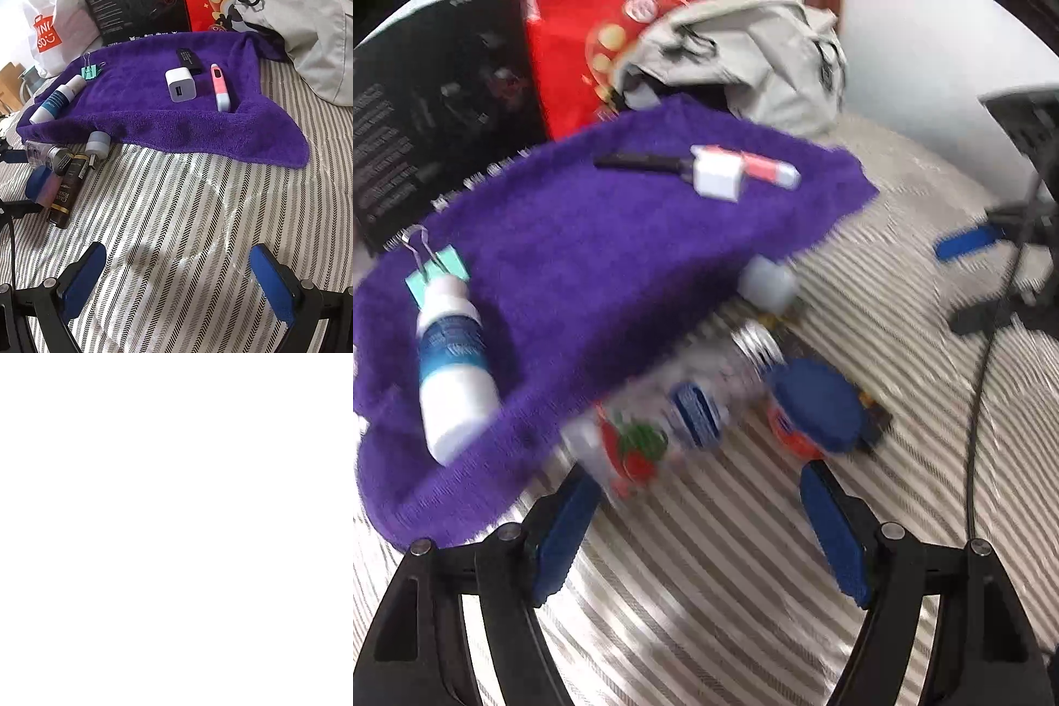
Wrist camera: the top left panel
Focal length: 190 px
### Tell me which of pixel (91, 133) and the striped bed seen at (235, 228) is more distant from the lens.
pixel (91, 133)

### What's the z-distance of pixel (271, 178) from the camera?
129 millimetres

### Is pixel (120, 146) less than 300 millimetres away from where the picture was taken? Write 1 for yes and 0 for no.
1

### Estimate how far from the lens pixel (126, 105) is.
204 millimetres

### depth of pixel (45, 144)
163 millimetres

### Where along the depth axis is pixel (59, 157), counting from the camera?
159 millimetres

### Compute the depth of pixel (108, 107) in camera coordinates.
210 millimetres

